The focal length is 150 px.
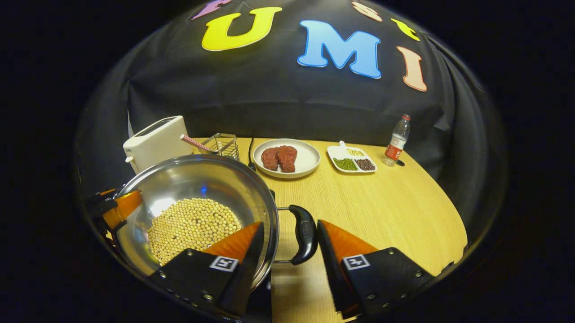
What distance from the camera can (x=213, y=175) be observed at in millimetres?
231

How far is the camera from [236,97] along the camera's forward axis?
0.48m

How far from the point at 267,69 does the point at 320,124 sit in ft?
1.06

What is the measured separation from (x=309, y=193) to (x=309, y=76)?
460mm

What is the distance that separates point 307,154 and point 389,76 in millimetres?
547

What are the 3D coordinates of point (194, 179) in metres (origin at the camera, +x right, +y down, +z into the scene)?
(-0.179, 0.031, 0.232)

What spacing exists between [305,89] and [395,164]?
0.49 metres

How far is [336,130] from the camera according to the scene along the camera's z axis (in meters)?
0.56

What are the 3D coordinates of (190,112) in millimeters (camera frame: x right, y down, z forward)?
(-444, -270, 500)

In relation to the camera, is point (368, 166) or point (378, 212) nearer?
point (378, 212)

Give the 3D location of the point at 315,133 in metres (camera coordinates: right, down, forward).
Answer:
(0.111, -0.146, 0.582)

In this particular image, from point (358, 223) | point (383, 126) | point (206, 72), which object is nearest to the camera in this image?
point (358, 223)

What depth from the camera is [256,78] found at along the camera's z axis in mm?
439

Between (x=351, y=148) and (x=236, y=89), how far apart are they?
1.730 ft

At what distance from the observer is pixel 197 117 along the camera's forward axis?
526 mm

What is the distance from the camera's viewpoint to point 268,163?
40.8cm

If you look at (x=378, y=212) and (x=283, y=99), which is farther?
(x=283, y=99)

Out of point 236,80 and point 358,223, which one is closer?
point 358,223

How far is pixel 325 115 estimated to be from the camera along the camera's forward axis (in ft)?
1.74

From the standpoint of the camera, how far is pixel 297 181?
0.38 metres

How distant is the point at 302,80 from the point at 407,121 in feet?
1.36

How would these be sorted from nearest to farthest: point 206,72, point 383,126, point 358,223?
point 358,223, point 206,72, point 383,126

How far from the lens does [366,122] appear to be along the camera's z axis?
531mm
